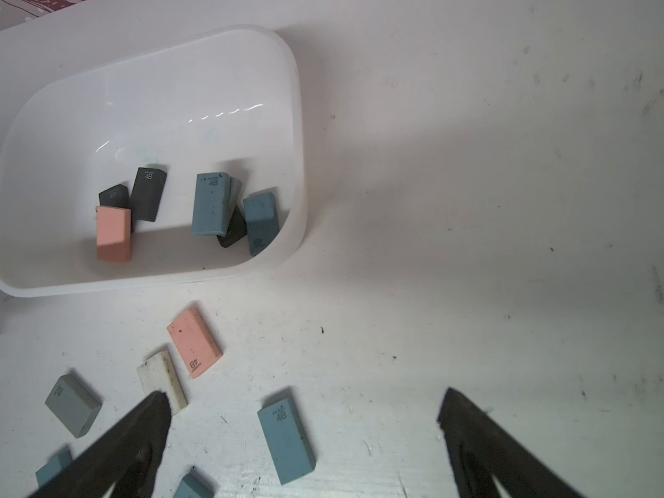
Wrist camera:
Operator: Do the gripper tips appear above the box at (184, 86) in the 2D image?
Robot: No.
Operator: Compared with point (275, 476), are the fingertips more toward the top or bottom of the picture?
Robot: The fingertips are closer to the top edge than point (275, 476).
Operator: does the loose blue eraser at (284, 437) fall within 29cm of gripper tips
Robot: yes
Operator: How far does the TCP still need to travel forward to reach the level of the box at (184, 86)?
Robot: Approx. 19.9cm.
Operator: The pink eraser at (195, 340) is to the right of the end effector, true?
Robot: no
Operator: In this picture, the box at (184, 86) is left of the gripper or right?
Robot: Should be left.
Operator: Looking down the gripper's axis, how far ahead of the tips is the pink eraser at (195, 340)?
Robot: Still 9.9cm.
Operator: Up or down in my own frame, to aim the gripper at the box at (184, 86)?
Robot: For pointing at the box at (184, 86), the required vertical shift in the end effector's frame is up.
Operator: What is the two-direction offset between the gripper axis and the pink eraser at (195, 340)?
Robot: The gripper should go 8.5cm to the left and 6.9cm down.
